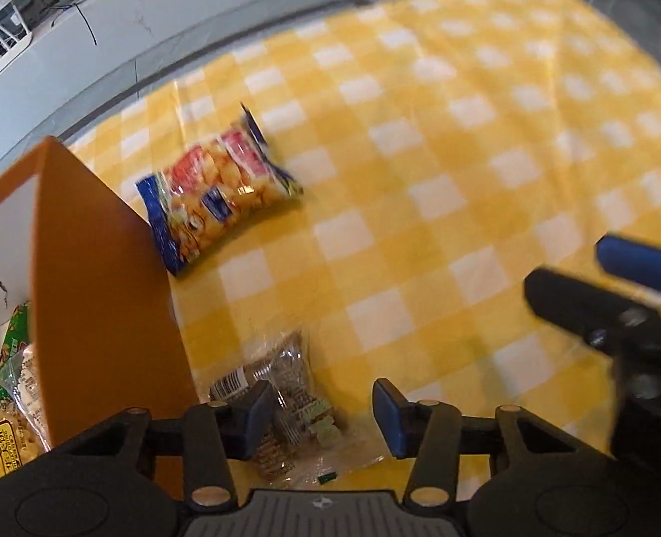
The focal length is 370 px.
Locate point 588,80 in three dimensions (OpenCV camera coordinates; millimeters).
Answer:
(233, -176, 243)

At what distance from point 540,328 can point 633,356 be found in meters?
0.134

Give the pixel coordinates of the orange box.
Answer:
[96, 286]

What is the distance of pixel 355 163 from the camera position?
228 millimetres

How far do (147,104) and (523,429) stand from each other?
35.8 cm

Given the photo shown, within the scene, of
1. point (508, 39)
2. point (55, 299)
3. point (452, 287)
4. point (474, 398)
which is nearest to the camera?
point (55, 299)

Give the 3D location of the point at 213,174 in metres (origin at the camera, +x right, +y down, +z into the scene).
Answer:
(-0.066, -0.055, 0.201)

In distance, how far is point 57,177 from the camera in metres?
0.132

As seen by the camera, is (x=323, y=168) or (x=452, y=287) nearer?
(x=452, y=287)

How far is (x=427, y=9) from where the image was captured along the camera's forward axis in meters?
0.293

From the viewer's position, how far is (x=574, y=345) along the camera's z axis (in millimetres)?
172

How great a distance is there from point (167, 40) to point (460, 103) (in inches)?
47.29

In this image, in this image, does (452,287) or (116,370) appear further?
(452,287)

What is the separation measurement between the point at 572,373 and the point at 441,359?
3.12 inches

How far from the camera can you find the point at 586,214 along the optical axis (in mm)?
198

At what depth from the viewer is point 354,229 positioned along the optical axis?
212 millimetres

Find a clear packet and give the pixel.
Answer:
(288, 405)

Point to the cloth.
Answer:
(470, 176)

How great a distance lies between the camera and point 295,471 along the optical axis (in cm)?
16.4

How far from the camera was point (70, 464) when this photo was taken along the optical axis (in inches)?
2.13
